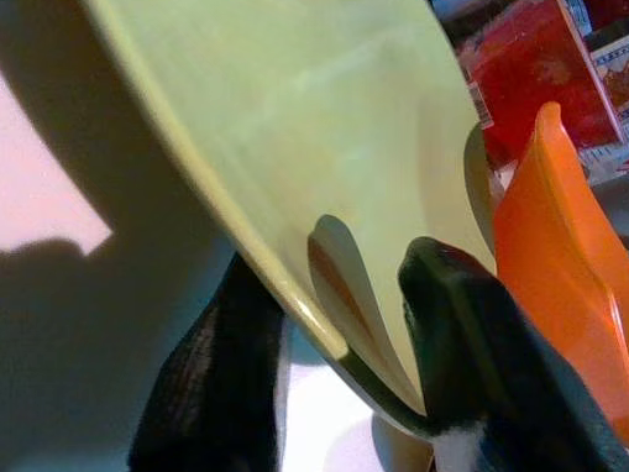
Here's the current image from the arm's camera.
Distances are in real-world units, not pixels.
Query: Please determine how far apart point (x=56, y=231) and point (x=564, y=25) are. Tell me briefly.
Result: About 0.319 metres apart.
Query: Please determine how far apart point (x=523, y=56) and point (x=616, y=130) are. Tell me briefly.
Result: About 0.075 metres apart.
Query: Please determine how far apart point (x=33, y=459) and point (x=162, y=378) are. Tell me briefly.
Result: About 0.025 metres apart.
Query: Which is closer: point (x=356, y=172), point (x=616, y=130)? Answer in a sentence.
Result: I'd say point (x=356, y=172).
Query: Estimate the distance from the camera to point (x=162, y=378). Tell me briefly.
Result: 0.069 metres from the camera.
